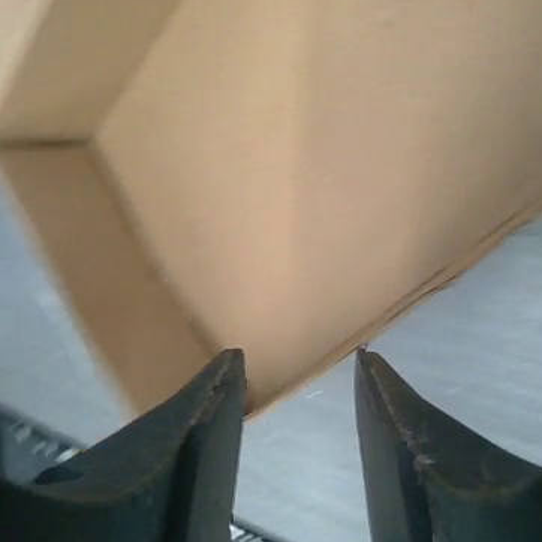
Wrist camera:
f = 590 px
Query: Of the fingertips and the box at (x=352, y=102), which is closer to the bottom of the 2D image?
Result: The fingertips.
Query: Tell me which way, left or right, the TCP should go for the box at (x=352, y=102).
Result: Right.
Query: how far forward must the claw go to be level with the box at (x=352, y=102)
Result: 14 cm.
